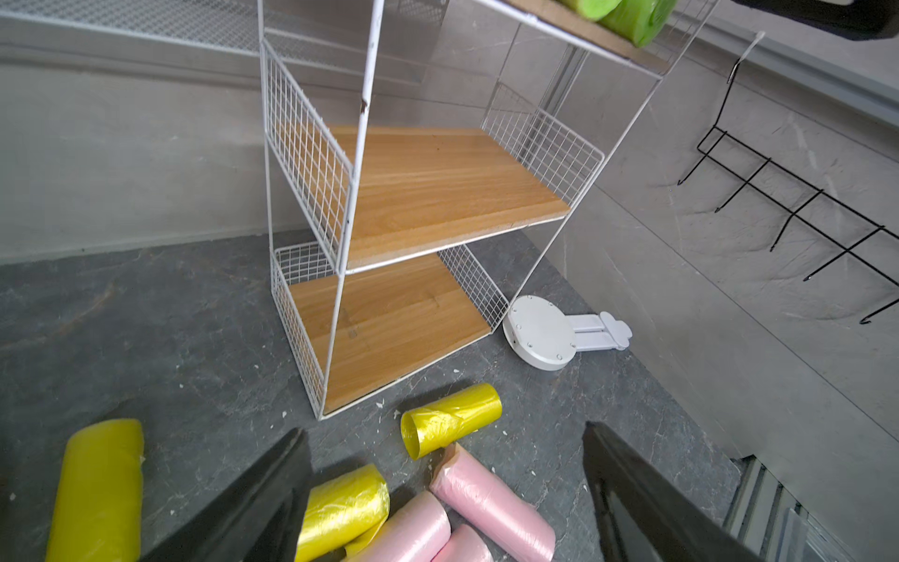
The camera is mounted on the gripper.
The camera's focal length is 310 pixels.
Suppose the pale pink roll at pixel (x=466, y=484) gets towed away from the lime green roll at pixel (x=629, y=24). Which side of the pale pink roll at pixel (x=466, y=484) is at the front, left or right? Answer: left
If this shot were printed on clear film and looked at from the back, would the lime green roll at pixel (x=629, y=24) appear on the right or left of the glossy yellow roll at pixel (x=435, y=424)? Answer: left
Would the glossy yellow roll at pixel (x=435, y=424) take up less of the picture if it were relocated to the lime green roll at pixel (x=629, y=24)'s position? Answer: no
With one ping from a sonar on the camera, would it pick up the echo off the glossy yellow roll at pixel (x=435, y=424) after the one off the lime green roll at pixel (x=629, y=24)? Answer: yes
